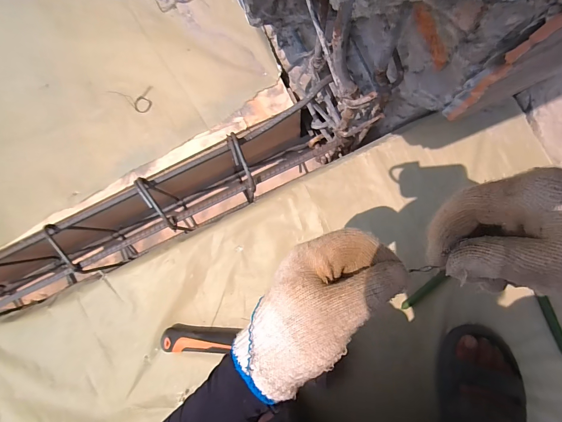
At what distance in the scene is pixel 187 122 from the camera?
0.551m

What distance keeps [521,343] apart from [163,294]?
0.604 meters

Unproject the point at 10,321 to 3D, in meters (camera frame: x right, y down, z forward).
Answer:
(-0.508, 0.207, 0.573)

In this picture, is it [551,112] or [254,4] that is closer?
[254,4]

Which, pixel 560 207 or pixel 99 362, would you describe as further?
pixel 99 362

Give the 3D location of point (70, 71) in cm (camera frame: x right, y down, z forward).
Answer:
(-38.7, -25.7, 56.2)

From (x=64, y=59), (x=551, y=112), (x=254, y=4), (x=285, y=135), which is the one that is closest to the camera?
(x=254, y=4)

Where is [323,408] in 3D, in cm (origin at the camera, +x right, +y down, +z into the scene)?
(6.4, 30.0, 46.4)

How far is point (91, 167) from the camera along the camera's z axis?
57.0 cm

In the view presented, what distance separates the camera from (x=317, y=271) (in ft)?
0.752

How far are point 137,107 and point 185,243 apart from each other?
0.265 m

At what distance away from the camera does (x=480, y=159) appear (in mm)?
523

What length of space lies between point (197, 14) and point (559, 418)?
92.1cm

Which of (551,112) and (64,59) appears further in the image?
(64,59)

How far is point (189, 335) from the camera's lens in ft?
1.715

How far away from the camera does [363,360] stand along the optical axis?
49.7 cm

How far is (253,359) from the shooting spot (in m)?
0.211

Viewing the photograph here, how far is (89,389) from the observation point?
1.760ft

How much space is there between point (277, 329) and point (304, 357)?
1.00 inches

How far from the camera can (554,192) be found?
0.179 metres

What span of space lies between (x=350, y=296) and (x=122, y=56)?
59.6cm

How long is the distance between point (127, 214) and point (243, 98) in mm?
470

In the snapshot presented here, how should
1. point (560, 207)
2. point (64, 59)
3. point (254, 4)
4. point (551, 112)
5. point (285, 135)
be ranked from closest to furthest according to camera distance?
1. point (560, 207)
2. point (254, 4)
3. point (551, 112)
4. point (64, 59)
5. point (285, 135)
